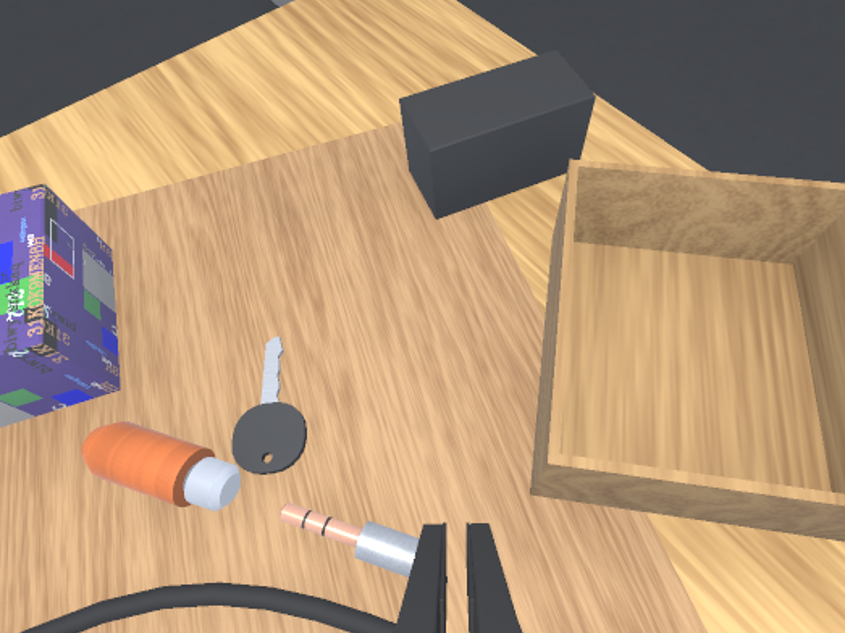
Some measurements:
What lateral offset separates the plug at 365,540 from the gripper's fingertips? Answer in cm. Best guess: 2.9 centimeters left.
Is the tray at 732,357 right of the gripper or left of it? Going by the photo, right.
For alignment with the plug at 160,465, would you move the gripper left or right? Pretty sure it's left.
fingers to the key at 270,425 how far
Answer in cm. It's 9.7 centimeters.
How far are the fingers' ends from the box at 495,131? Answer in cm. It measures 16.2 centimeters.
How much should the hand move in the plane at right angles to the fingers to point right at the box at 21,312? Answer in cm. 14.7 centimeters left and 5.9 centimeters up to line up with the box at 21,312.
